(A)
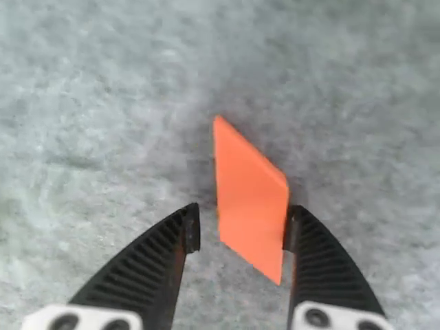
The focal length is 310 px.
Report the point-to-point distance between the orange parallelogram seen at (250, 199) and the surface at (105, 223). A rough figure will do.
My estimate is 7 cm.
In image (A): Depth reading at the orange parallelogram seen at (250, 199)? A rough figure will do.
Approximately 12 cm.
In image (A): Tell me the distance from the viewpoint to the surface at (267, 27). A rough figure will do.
Estimated at 10 cm.
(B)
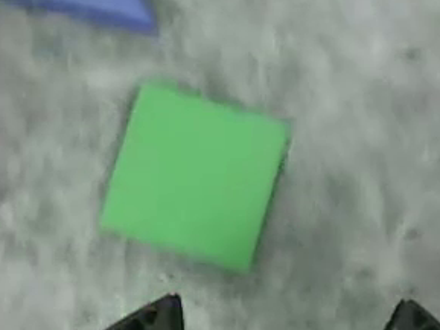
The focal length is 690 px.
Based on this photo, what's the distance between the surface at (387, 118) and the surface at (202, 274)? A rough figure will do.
6 cm
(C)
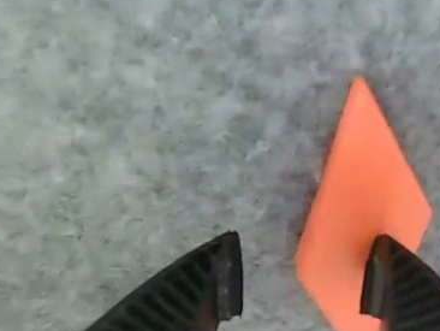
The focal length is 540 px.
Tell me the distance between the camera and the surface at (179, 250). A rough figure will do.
It's roughly 14 cm from the lens.
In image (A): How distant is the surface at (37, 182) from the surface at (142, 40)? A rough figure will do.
approx 7 cm
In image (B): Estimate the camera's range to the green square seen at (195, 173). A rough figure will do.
Close to 16 cm.
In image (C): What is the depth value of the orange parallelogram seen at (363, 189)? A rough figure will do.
Roughly 12 cm.
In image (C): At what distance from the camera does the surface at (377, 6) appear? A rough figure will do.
Depth: 11 cm.
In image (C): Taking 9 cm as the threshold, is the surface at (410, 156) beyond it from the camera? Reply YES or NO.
YES.
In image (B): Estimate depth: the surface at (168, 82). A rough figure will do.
Its depth is about 17 cm.
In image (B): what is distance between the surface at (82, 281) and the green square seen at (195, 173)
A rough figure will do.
4 cm
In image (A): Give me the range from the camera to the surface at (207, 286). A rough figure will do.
Its depth is about 15 cm.
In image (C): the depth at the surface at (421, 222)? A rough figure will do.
About 13 cm.
